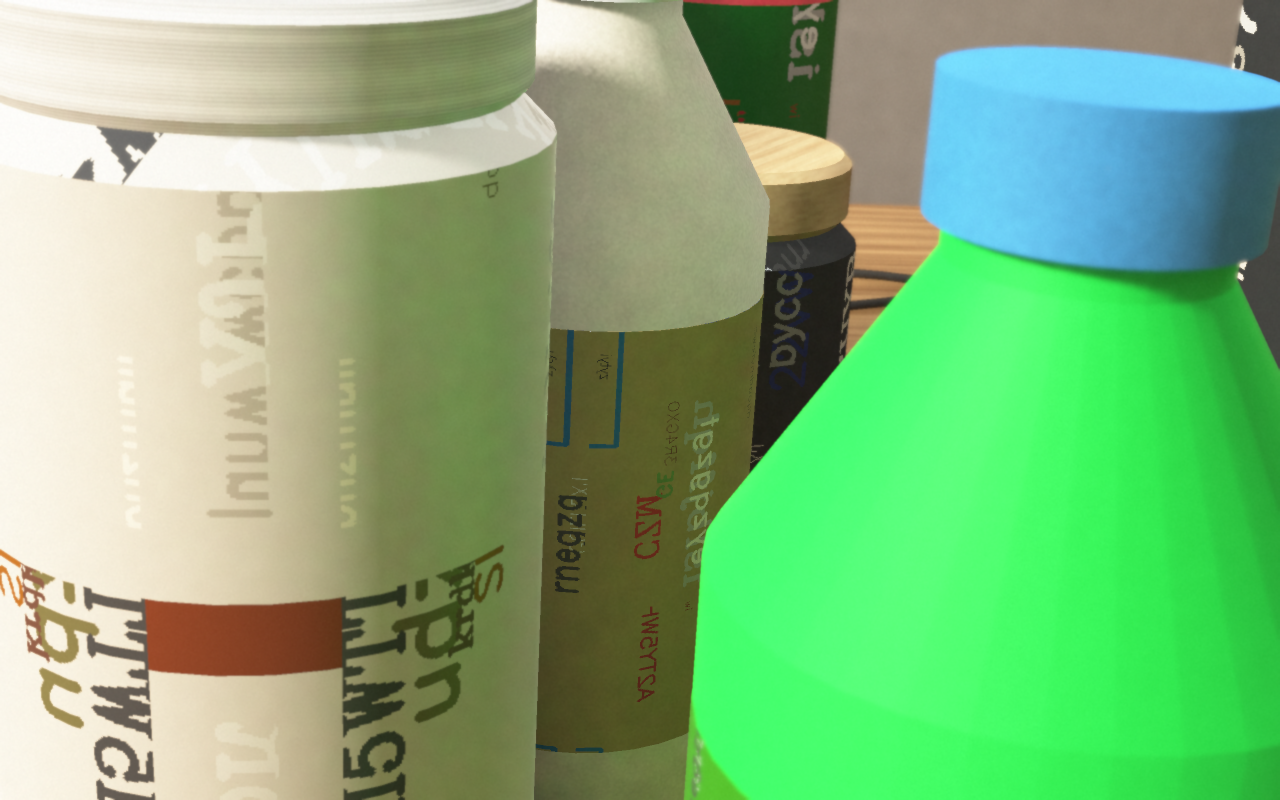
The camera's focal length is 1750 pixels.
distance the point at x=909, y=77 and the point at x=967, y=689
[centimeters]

375.8

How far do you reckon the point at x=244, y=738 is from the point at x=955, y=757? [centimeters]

11.1

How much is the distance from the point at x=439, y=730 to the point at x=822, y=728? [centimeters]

9.7

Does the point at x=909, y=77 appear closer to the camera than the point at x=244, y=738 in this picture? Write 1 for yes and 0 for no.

0

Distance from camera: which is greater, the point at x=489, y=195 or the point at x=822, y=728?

point at x=489, y=195

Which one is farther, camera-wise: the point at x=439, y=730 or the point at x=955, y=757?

point at x=439, y=730

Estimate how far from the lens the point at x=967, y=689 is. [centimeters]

14.0

